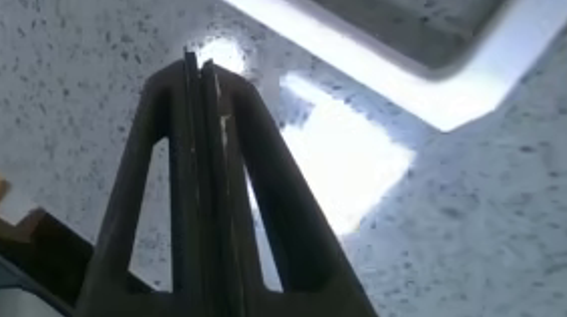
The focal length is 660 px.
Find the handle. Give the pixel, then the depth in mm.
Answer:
[310,9], 225 mm

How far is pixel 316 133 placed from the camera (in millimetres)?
259

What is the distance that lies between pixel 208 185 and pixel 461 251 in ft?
0.605

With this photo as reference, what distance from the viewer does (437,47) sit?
0.240 metres

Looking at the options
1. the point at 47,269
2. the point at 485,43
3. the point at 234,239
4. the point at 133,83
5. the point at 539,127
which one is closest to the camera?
the point at 234,239

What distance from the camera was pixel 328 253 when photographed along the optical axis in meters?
0.091

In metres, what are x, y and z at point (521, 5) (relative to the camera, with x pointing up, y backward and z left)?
(0.047, -0.214, -0.071)

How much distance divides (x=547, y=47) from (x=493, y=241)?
7.3cm

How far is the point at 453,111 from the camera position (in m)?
0.230

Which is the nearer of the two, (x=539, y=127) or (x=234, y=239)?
(x=234, y=239)

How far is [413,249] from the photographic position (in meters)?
0.268

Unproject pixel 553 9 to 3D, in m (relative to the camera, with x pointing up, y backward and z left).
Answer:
(0.045, -0.213, -0.079)

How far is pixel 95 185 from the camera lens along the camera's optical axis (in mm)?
286

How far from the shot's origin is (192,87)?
0.378 feet

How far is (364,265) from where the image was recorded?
27.4cm

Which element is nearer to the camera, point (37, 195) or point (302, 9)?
point (302, 9)

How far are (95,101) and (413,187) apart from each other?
132 mm
